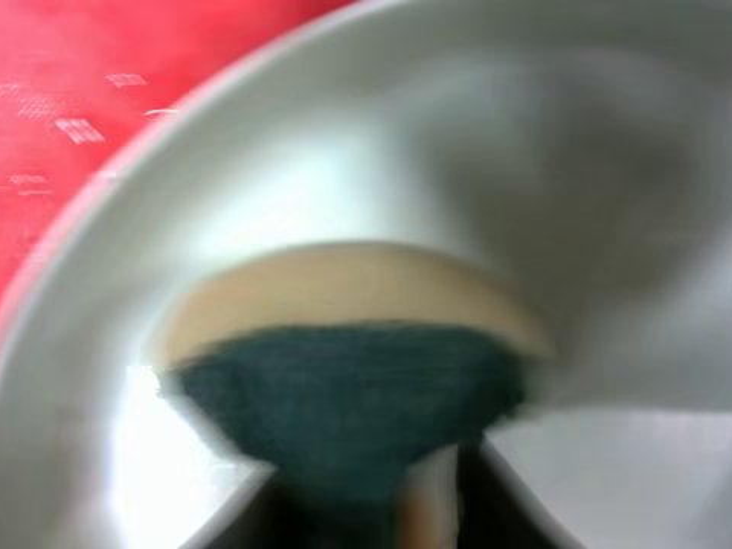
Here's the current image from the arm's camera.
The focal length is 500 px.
What is the depth value of the surface at (78,209), in millimeters? Roughly is fine. Just the number.

78

Can you tell how far the surface at (644,173) is from the camera, in millimeters? Roughly is fine. Just the number.

93

the depth at the surface at (365,211), in millimeters? Roughly is fine. Just the number.

89

Compute the norm of the vector from the surface at (319,244) to the surface at (121,276). (in millimeters) Roughly is fine. Just the number.

34

Checking: how far is the surface at (258,301) from my camera right now, in millimeters? Roughly is fine. Just the number.

91

How far into the scene is the surface at (659,432), counting from the camera, in millimeters? Roughly is fine. Just the number.

113

Tell me how far into the scene the surface at (121,276) sits, measured from the camera. (in millimeters) Roughly is fine. Just the number.

85

